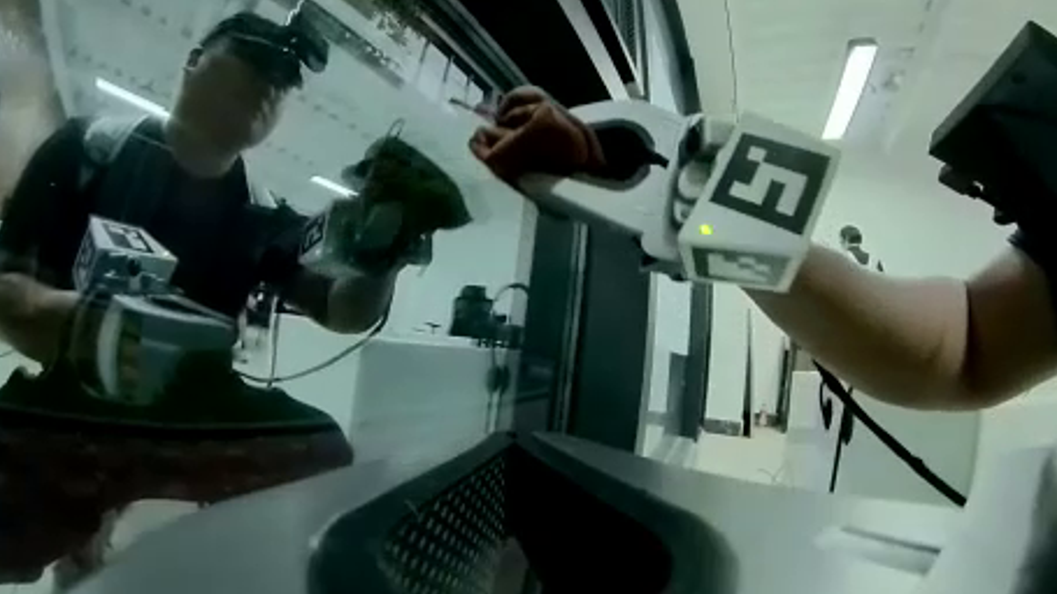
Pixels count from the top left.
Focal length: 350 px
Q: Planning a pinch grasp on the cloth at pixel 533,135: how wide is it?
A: 71 millimetres wide.
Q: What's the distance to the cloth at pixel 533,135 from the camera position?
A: Depth: 216 millimetres.
